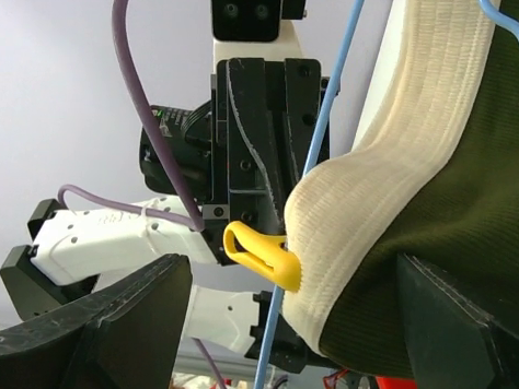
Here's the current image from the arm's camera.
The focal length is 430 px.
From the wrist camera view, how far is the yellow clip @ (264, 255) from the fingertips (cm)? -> 0.7 cm
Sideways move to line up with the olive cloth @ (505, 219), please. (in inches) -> 2.6 in to the right
